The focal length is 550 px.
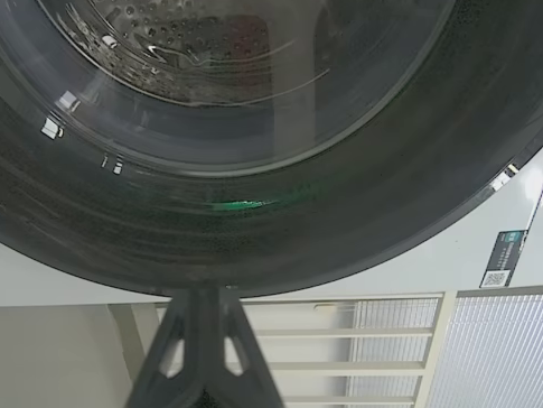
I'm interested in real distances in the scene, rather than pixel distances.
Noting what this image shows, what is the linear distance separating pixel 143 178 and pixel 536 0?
11.14 inches

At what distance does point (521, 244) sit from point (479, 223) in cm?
3.6

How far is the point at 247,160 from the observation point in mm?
434

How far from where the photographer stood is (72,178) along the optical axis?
409mm

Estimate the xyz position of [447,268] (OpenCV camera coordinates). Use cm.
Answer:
(14.0, 5.3, 45.5)

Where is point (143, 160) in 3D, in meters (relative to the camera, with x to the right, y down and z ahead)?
(-0.101, -0.034, 0.427)

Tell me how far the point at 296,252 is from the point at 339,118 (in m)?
0.105

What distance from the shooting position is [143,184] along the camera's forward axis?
42.8 centimetres

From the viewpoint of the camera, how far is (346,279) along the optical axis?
460 mm

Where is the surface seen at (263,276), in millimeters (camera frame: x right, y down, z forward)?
(-6, 57, 422)

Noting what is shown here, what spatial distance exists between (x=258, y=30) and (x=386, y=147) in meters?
0.124

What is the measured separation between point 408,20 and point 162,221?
225 mm

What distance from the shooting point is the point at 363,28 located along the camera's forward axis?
390 mm

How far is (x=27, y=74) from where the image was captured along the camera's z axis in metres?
0.380

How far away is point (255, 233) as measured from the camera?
431 millimetres

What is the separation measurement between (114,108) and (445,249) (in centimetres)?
28.2

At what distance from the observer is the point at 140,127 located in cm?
42.4

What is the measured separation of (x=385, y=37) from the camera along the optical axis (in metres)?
0.389
